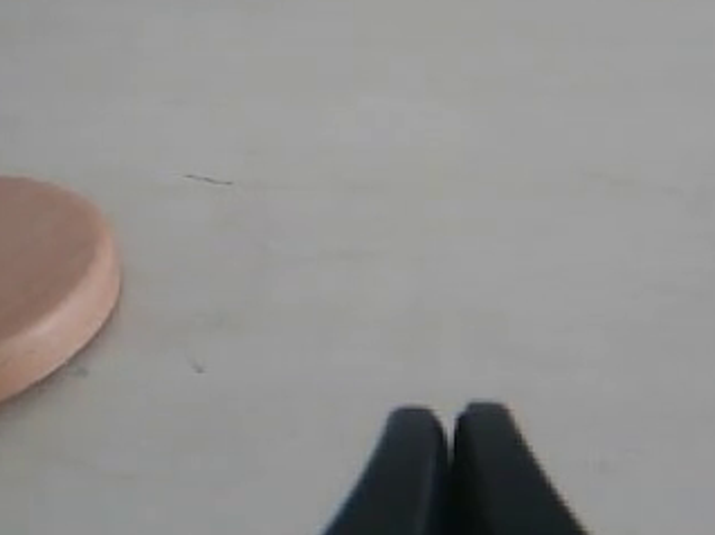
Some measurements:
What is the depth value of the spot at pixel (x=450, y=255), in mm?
436 millimeters
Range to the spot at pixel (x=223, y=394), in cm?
38.6 centimeters
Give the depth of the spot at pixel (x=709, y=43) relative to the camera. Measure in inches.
22.2 inches
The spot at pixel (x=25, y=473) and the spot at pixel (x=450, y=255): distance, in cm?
17.1 centimeters
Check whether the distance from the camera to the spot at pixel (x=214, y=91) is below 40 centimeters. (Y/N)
N
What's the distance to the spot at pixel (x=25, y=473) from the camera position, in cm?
36.5 centimeters
